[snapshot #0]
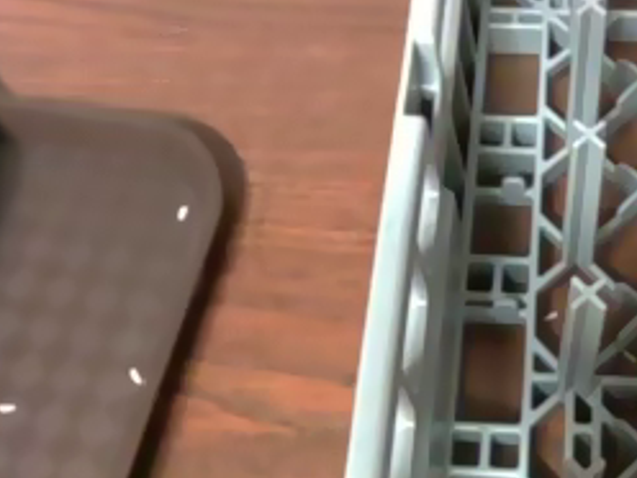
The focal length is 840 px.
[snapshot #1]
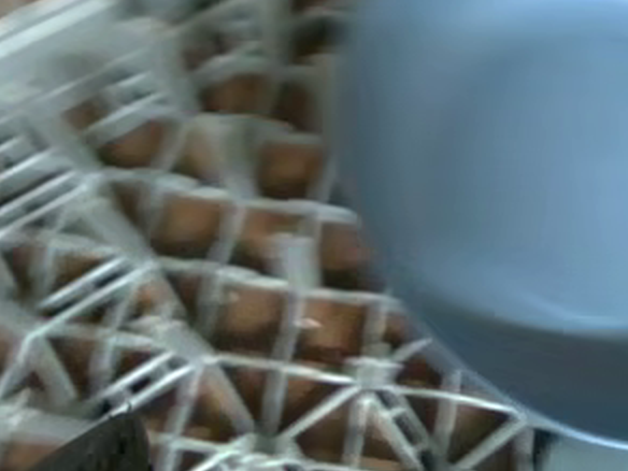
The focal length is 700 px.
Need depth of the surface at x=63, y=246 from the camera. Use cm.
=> Roughly 34.1 centimeters from the viewpoint.
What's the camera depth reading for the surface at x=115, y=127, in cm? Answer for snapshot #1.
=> I'd say 36.0 centimeters.
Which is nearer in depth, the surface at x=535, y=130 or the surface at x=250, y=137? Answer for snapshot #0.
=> the surface at x=535, y=130
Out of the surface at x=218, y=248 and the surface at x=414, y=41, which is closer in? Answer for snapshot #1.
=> Pretty sure it's the surface at x=414, y=41.
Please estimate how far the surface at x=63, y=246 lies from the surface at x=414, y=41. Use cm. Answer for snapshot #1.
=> About 18.6 centimeters apart.
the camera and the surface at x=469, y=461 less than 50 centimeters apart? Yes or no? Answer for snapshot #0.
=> Yes
